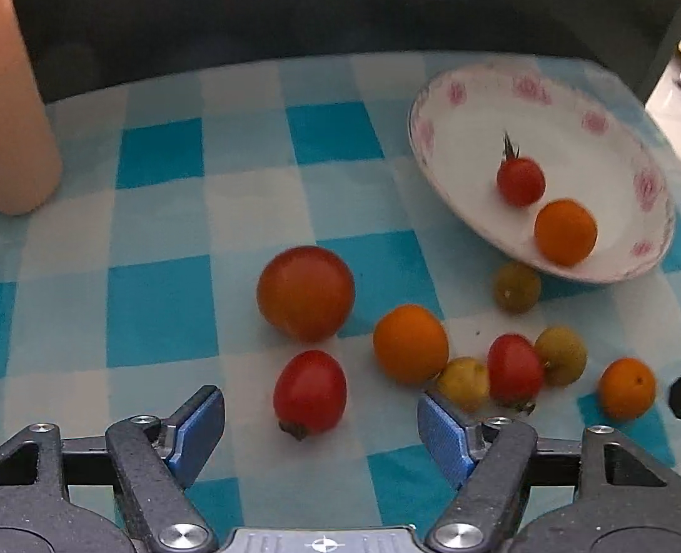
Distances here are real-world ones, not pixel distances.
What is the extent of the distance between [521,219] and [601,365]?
0.098 meters

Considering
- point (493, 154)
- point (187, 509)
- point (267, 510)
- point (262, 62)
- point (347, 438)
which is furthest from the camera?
point (262, 62)

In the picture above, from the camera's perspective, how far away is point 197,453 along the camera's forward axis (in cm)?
10.1

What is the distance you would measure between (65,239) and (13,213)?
1.80 inches

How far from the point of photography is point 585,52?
0.368 m

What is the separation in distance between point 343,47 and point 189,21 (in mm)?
117

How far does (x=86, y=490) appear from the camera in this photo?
16.5cm

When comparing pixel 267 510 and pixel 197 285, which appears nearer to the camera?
pixel 267 510

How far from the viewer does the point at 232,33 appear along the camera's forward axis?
29.7 centimetres

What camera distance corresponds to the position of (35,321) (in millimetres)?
205

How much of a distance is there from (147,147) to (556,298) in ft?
0.878

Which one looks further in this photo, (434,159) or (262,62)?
(262,62)

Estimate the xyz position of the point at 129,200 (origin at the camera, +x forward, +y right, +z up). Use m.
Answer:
(0.254, -0.124, 0.046)

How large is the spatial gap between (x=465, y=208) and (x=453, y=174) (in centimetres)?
2.9

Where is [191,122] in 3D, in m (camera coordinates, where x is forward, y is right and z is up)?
(0.293, -0.100, 0.104)

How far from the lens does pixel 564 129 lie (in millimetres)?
307

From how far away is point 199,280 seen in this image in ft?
0.759

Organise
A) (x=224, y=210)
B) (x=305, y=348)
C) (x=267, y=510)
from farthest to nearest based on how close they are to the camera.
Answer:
(x=224, y=210) → (x=305, y=348) → (x=267, y=510)

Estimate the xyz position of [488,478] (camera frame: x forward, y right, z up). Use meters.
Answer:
(0.076, 0.027, -0.036)

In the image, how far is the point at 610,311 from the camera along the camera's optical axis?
0.245 metres

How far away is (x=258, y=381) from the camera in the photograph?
20.7 centimetres

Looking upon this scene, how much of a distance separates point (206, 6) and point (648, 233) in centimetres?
32.5

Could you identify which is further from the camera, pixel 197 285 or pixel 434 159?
pixel 434 159
